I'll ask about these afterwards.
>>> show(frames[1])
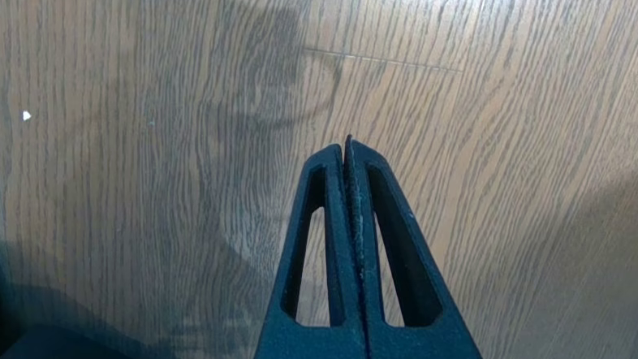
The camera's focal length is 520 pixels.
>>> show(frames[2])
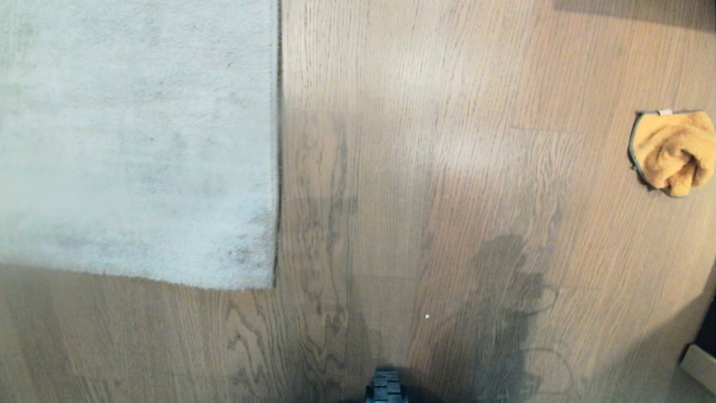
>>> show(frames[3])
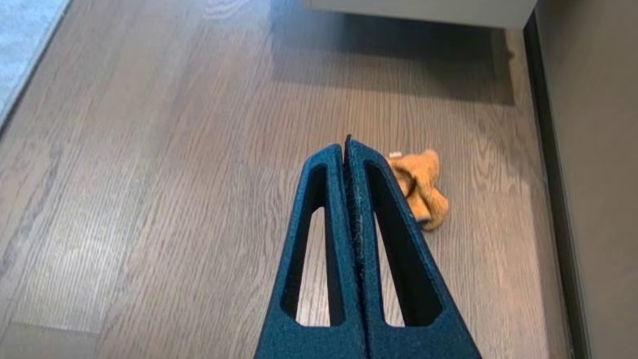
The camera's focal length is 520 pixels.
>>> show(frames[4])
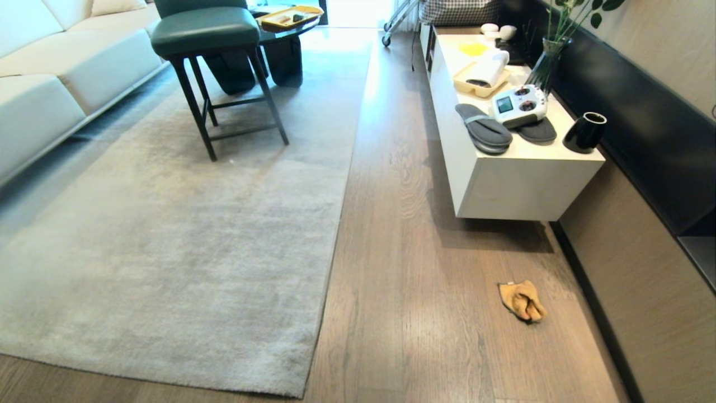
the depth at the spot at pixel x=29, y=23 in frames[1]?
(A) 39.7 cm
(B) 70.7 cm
(A)

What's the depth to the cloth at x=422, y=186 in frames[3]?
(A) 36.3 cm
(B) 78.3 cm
(B)

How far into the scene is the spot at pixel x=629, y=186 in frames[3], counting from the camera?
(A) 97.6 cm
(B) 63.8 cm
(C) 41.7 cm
(B)

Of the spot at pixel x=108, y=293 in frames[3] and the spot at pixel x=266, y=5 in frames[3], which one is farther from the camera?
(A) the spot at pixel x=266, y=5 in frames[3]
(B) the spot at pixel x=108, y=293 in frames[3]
(A)

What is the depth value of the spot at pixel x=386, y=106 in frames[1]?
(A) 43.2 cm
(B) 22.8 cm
(A)

